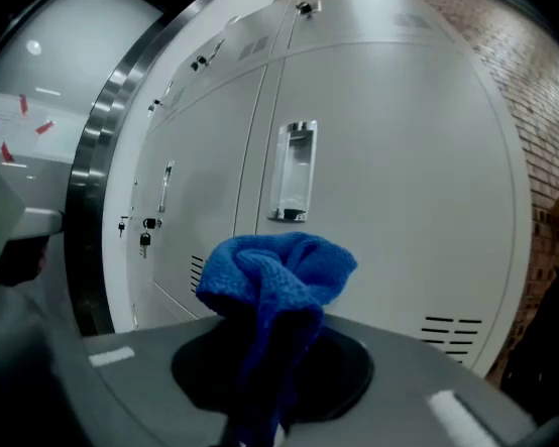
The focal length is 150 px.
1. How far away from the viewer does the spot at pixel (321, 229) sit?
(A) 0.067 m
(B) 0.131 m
(B)
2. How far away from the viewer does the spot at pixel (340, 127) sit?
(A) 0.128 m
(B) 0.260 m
(A)
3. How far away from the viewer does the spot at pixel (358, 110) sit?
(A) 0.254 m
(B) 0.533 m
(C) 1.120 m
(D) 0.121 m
(D)
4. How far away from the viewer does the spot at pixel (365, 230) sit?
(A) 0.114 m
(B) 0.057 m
(A)
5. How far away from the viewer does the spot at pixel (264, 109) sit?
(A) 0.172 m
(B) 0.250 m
(A)
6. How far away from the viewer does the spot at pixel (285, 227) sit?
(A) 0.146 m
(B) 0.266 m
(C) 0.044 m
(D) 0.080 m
(A)
